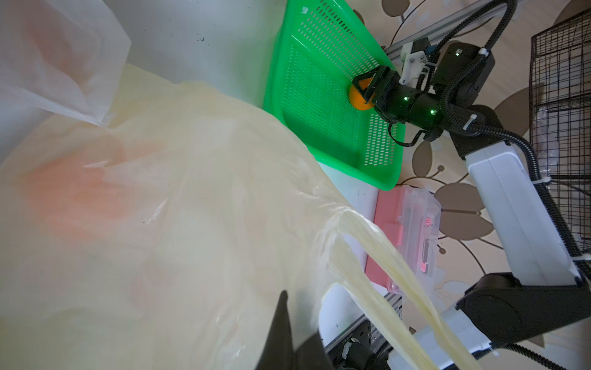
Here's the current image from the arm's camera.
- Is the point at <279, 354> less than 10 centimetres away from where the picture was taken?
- yes
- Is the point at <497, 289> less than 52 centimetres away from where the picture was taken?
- yes
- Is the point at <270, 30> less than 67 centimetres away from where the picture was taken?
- yes
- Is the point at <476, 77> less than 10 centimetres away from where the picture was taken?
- no
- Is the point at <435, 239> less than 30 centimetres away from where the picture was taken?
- no
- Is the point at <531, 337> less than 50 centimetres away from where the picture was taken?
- yes
